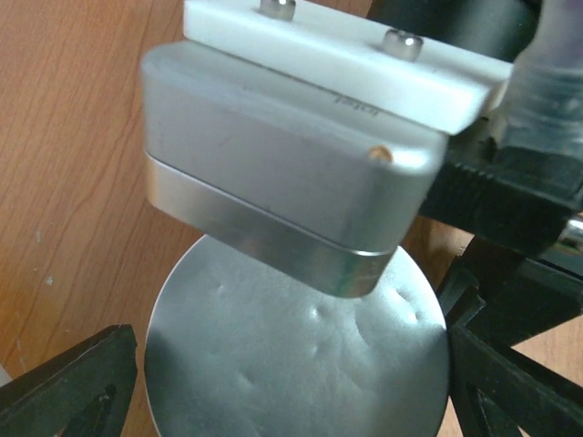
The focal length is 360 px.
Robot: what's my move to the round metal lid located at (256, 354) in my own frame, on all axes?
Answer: 0.009 metres to the left, 0.001 metres down, 0.001 metres back
